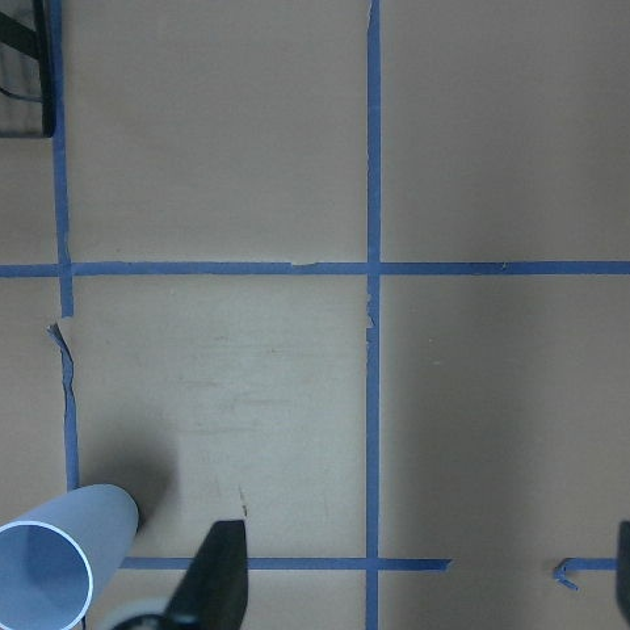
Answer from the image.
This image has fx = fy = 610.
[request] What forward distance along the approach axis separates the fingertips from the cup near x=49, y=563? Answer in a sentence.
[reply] In the gripper's forward direction, the gap from the tips to the cup near x=49, y=563 measures 10.6 in.
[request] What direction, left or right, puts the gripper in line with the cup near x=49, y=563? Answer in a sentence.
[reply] Aligning the TCP with the cup near x=49, y=563 requires a shift to the left.
